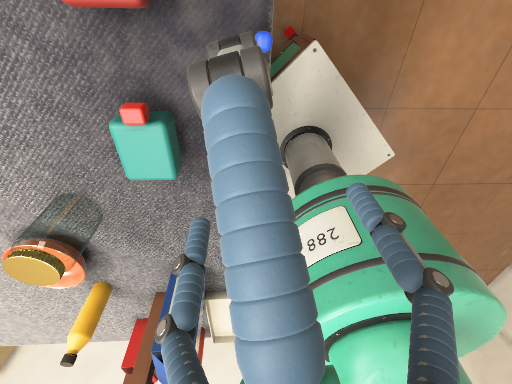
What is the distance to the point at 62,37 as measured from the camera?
1.167 feet

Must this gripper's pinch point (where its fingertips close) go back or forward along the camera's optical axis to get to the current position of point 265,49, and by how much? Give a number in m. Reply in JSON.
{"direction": "forward", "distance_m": 0.180}

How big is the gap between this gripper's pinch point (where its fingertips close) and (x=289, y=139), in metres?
0.754

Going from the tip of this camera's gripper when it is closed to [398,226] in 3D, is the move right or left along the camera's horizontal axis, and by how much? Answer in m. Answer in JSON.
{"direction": "right", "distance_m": 0.079}

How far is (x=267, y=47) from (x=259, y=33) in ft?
0.067

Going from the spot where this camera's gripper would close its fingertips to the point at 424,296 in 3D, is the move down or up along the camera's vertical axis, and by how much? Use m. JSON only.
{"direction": "down", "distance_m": 0.065}

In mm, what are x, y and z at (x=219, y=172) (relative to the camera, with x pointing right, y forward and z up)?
(-7, 48, 4)

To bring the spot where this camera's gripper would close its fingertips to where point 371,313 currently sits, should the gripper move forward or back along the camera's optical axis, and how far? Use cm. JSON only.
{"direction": "forward", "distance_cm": 15.4}

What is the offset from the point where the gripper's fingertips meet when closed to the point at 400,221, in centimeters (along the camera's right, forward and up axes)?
(8.2, -2.0, -3.4)

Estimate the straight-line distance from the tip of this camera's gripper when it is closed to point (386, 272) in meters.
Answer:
0.259

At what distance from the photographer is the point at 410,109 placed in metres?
1.194

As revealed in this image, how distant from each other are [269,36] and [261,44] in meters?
0.015

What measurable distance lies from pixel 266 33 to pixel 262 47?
0.058 ft

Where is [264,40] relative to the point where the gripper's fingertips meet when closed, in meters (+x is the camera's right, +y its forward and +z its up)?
(0.004, 0.172, 0.196)

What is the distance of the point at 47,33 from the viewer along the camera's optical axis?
352 mm

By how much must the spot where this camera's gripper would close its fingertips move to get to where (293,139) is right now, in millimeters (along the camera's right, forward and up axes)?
(126, 710, 171)

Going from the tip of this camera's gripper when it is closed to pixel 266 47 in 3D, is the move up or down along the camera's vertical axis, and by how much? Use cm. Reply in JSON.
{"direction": "up", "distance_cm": 19.0}

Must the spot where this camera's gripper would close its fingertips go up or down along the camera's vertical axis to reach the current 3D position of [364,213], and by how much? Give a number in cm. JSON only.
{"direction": "down", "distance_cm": 3.0}

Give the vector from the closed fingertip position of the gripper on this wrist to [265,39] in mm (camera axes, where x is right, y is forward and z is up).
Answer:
(6, 172, 197)

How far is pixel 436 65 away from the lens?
1078 mm
